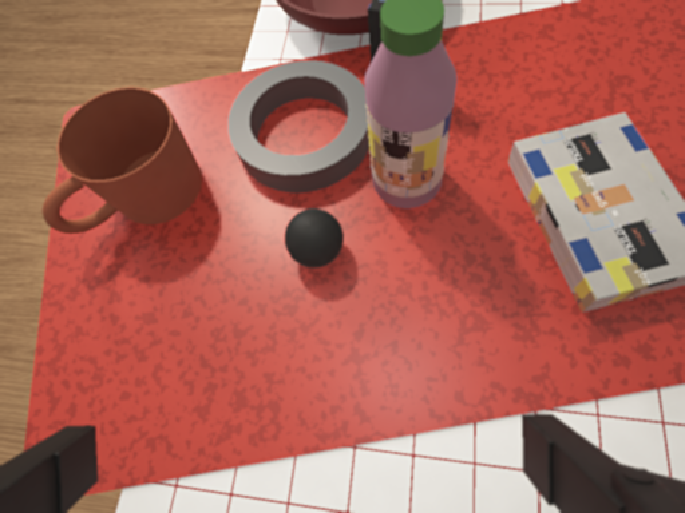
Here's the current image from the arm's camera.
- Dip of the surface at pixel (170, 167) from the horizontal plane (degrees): 86°
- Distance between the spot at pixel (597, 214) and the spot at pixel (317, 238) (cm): 17.6 cm
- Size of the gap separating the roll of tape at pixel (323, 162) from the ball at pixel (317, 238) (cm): 3.0 cm
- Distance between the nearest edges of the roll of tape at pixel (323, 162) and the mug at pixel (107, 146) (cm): 3.0 cm
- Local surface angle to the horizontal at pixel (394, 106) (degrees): 67°
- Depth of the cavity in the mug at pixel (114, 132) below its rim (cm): 6.3 cm
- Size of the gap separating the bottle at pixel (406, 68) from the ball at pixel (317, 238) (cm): 4.1 cm
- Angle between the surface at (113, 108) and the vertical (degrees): 4°
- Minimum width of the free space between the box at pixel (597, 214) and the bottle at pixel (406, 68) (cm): 4.9 cm
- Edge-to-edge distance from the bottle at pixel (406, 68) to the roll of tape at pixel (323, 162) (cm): 1.2 cm
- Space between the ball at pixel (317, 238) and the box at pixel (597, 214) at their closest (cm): 13.1 cm
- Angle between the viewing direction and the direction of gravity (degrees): 25°
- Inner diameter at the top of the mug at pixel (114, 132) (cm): 7.6 cm
